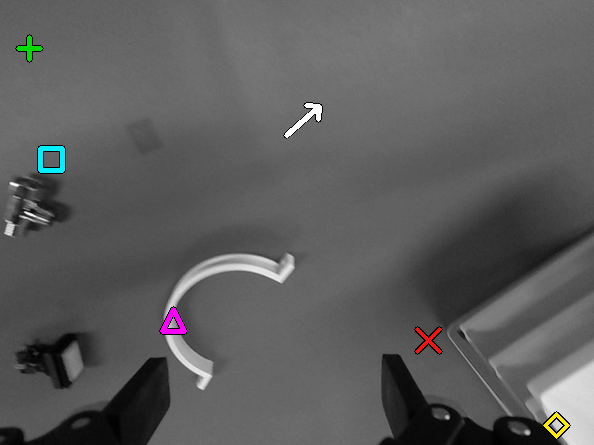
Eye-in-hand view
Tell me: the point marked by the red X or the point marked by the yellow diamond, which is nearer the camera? the point marked by the yellow diamond
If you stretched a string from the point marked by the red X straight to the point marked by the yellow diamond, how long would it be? around 16.7 cm
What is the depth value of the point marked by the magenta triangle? around 40.0 cm
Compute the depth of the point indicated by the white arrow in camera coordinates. around 35.5 cm
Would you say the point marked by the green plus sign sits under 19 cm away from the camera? nope
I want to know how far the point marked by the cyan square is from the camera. around 33.8 cm
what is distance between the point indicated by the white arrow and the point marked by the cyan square around 26.2 cm
